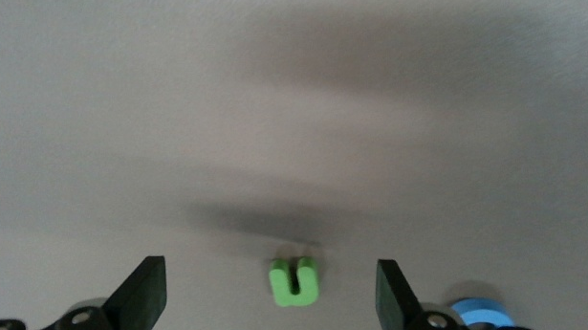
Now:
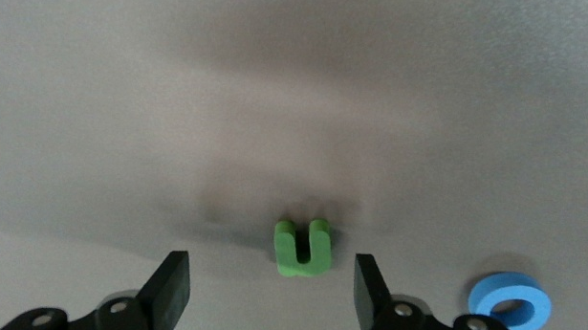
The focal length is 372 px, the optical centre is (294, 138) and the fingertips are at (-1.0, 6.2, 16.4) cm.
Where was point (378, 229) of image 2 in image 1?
[361, 249]
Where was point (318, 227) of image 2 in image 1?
[305, 263]
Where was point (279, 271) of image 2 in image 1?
[276, 301]
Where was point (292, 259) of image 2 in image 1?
[286, 291]
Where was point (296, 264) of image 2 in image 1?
[290, 295]
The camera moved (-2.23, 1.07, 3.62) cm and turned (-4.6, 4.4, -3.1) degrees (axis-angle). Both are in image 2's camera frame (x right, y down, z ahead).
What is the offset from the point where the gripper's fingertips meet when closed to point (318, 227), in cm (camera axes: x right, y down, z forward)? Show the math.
Match in image 1: (305, 263)
Lens distortion: small
With the camera's turn undone = (305, 263) rotated by (4.6, -4.4, 3.1) degrees = (271, 230)
Parallax in x = 271 − 318 = -47 px
Pixels from centre = 271 − 294 = -23 px
Depth = (focal length × move right − pixels from centre × move ahead) / parallax = (372 × (-2.23) − (-23) × 3.62) / (-47) = (-829.56 − (-83.26)) / (-47) = -746.3 / (-47) = 15.9 cm
Right of the camera = (x − centre x) × depth / focal length = (318 − 294) × 15.9 / 372 = 1.0 cm
Down from the camera = (y − centre y) × depth / focal length = (227 − 138) × 15.9 / 372 = 3.8 cm
From the fingertips = (right, down, depth) − fingertips = (1.0, 3.8, 15.9) − (-1.0, 6.2, 16.4) = (2.0, -2.4, -0.5) cm
If I closed now, would that point be between the fingertips? no
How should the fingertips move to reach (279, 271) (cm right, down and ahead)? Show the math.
Match in image 1: (276, 301)
Lens distortion: small
With the camera's turn undone = (276, 301) rotated by (4.6, -4.4, 3.1) degrees = (240, 266)
Parallax in x = 240 − 279 = -39 px
Pixels from centre = 240 − 294 = -54 px
Depth = (focal length × move right − pixels from centre × move ahead) / parallax = (372 × (-2.23) − (-54) × 3.62) / (-39) = (-829.56 − (-195.48)) / (-39) = -634.08 / (-39) = 16.3 cm
Right of the camera = (x − centre x) × depth / focal length = (279 − 294) × 16.3 / 372 = -0.7 cm
Down from the camera = (y − centre y) × depth / focal length = (271 − 138) × 16.3 / 372 = 5.8 cm
From the fingertips = (right, down, depth) − fingertips = (-0.7, 5.8, 16.3) − (-1.0, 6.2, 16.4) = (0.3, -0.4, -0.1) cm
If I closed now, would that point be between the fingertips? yes
